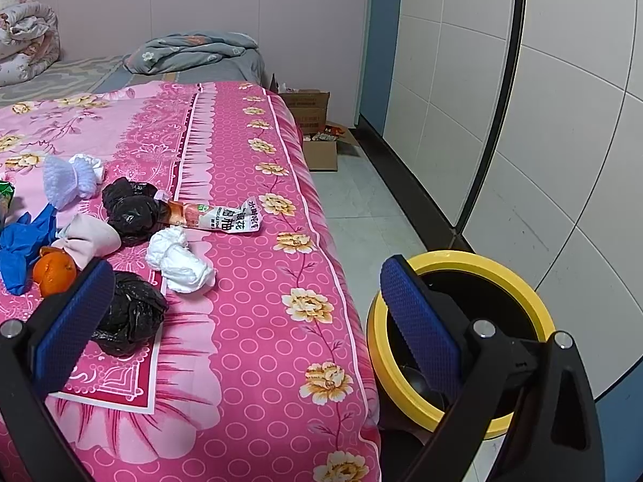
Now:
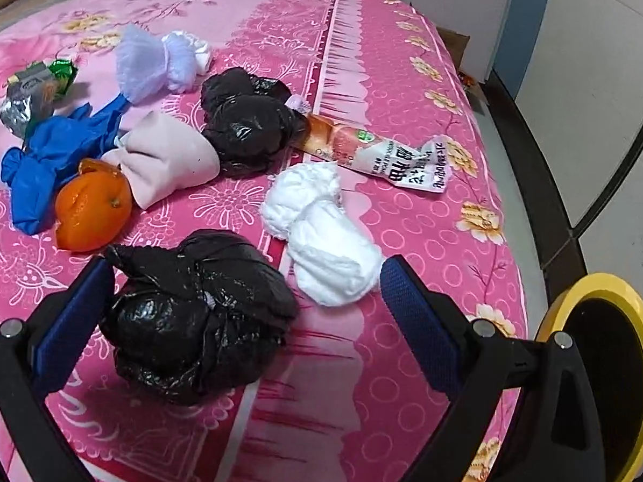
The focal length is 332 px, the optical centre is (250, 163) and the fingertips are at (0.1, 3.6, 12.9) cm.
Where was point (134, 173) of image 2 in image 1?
[73, 251]
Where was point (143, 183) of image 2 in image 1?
[80, 255]
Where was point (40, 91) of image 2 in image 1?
out of view
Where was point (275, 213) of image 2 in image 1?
[152, 257]
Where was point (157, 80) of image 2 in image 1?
[72, 192]
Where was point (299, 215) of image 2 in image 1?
[163, 255]
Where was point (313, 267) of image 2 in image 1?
[172, 277]
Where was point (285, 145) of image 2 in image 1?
[156, 222]
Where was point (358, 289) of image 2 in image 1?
[194, 281]
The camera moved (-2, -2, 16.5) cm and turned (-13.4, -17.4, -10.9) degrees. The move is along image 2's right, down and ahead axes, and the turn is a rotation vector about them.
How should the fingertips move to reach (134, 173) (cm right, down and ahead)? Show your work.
In image 1: (73, 251)
Lens distortion: too large to triangulate
Depth ≈ 20.1 cm
Right of the camera ≈ -7.3 cm
Down from the camera ≈ 0.6 cm
From the fingertips = (right, down, depth) - fingertips = (-7.3, 0.6, 20.1) - (0.1, 3.6, 12.9) = (-7.4, -3.0, 7.2) cm
Between the fingers? no
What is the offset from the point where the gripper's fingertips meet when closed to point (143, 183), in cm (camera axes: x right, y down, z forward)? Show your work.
In image 1: (80, 255)
Lens distortion: too large to triangulate
Depth ≈ 19.9 cm
Right of the camera ≈ -6.6 cm
Down from the camera ≈ 1.2 cm
From the fingertips = (right, down, depth) - fingertips = (-6.6, 1.2, 19.9) - (0.1, 3.6, 12.9) = (-6.7, -2.4, 7.0) cm
Between the fingers? no
